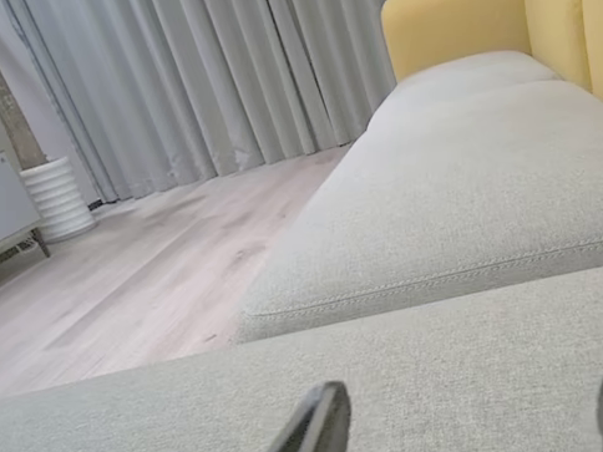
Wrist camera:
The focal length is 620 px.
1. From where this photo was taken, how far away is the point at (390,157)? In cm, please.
100.2 cm
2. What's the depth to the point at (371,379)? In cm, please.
34.3 cm
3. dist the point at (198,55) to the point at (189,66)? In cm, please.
7.8 cm
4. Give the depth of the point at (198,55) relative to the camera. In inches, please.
148.7 in
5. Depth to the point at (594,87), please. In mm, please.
1388 mm
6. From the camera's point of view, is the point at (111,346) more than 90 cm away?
Yes
